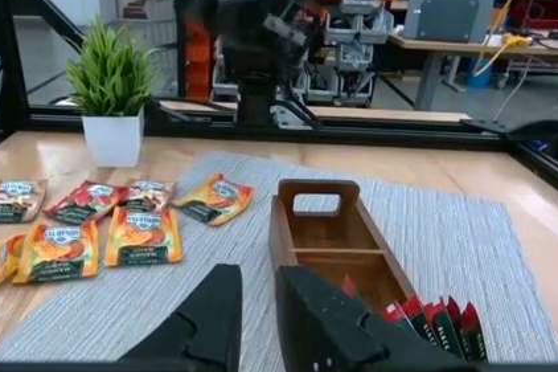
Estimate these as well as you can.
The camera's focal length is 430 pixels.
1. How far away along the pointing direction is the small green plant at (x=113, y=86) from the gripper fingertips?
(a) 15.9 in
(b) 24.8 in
(a) 15.9 in
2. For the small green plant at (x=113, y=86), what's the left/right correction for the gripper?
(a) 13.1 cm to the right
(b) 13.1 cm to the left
(b) 13.1 cm to the left
